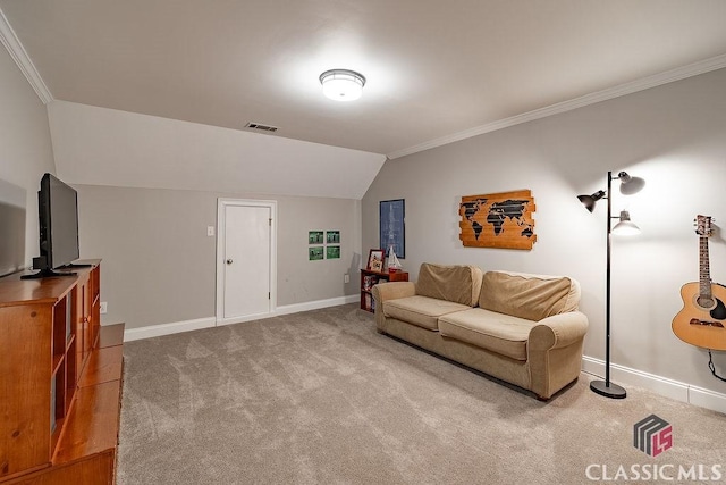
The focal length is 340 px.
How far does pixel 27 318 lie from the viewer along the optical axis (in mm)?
1214

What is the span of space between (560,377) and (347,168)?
3776 millimetres

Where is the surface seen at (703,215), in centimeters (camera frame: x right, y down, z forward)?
(245, -20, 244)

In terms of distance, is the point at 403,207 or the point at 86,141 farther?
the point at 403,207

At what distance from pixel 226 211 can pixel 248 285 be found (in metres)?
1.08

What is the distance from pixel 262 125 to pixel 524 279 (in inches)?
125

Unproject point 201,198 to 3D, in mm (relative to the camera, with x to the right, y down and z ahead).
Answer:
(-2124, -581, 4465)

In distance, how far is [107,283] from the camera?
3.90 meters

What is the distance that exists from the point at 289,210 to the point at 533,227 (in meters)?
3.38

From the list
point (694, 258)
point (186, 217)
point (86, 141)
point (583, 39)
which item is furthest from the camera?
point (186, 217)

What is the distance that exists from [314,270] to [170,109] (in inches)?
119

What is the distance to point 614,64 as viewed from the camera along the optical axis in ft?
7.89

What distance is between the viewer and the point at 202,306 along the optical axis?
4500 millimetres

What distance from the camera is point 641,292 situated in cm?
275

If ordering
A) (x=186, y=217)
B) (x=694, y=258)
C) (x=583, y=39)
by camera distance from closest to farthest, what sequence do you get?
1. (x=583, y=39)
2. (x=694, y=258)
3. (x=186, y=217)

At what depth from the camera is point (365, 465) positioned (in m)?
1.87

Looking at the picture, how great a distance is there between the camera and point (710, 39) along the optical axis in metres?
2.10

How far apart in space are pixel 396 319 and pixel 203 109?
9.62 feet

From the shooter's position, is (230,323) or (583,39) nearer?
(583,39)

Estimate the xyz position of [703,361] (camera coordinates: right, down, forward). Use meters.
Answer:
(2.46, 0.86, 2.46)

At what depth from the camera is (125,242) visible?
3986 millimetres

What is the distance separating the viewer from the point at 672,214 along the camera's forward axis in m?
2.60

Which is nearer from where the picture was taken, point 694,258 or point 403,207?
point 694,258
